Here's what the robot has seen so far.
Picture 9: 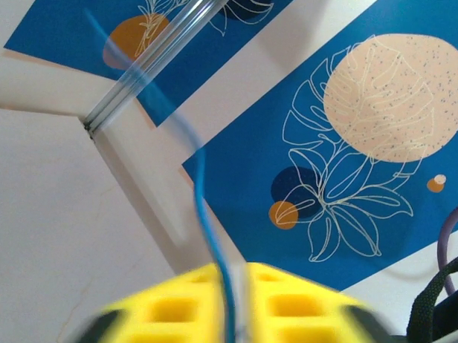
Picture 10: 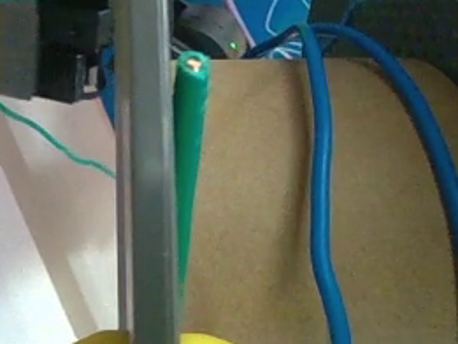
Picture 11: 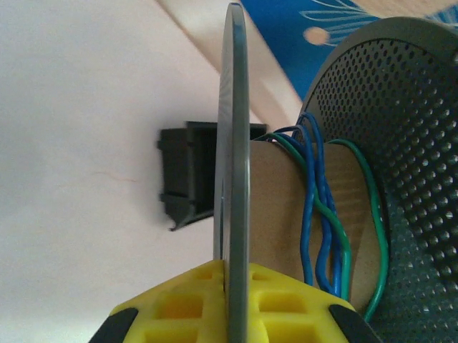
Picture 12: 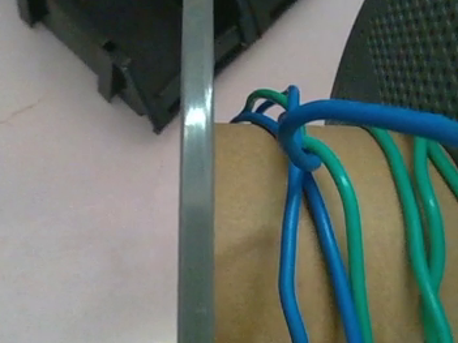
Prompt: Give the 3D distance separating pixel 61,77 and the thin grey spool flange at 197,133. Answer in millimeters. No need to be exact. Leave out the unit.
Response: 376

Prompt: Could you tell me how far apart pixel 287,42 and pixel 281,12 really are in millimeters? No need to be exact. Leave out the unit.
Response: 34

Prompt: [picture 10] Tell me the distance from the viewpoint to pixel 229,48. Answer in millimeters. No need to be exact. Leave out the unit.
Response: 382

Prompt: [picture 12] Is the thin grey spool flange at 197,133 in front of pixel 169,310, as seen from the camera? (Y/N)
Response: Y.

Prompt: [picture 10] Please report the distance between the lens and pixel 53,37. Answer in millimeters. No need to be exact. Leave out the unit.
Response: 301

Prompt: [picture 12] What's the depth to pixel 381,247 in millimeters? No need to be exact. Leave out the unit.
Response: 116

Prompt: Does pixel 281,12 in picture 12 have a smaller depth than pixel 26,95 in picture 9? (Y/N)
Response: Y.

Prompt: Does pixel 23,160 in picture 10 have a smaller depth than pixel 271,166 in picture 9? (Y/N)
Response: N.

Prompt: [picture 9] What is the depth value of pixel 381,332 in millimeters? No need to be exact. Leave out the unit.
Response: 57

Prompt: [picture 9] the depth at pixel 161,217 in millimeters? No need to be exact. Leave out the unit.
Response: 721

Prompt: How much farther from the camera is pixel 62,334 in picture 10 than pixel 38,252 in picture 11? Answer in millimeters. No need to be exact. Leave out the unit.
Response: 492

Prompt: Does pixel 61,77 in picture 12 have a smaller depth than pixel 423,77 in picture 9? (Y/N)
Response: Y.

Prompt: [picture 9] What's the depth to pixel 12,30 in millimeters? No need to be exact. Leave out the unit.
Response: 442

